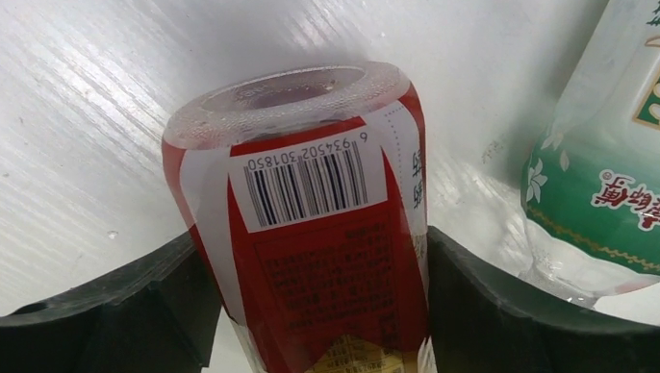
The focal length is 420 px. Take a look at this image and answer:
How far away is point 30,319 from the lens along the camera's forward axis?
0.208 ft

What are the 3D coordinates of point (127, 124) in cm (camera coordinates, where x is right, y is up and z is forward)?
(-7.0, 2.2, 14.6)

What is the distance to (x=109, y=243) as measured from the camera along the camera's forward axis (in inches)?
6.38

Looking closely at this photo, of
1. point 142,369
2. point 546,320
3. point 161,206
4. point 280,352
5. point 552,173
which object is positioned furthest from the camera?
point 161,206

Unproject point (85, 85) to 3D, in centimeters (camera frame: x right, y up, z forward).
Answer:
(-8.1, 3.4, 13.9)

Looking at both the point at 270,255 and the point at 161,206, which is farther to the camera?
the point at 161,206

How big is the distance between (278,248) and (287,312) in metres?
0.019

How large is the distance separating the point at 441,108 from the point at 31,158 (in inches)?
5.86

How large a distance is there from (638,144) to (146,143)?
15.9cm

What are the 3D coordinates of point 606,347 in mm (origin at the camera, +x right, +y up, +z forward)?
(31, -18, 45)

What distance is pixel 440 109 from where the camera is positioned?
16.1 cm

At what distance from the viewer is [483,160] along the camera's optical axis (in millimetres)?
173

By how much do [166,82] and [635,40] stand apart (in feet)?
0.486

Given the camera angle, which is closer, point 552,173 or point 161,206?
point 552,173

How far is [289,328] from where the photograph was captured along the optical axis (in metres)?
0.105

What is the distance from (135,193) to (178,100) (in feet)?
0.130

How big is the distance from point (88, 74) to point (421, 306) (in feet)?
0.420

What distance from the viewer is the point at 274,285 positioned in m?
0.099

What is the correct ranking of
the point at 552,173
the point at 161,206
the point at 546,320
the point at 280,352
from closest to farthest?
the point at 546,320 < the point at 280,352 < the point at 552,173 < the point at 161,206

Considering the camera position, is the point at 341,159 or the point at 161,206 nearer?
the point at 341,159

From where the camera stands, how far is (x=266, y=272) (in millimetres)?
97

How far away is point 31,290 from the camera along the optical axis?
0.165 m

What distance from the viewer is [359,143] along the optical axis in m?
0.087
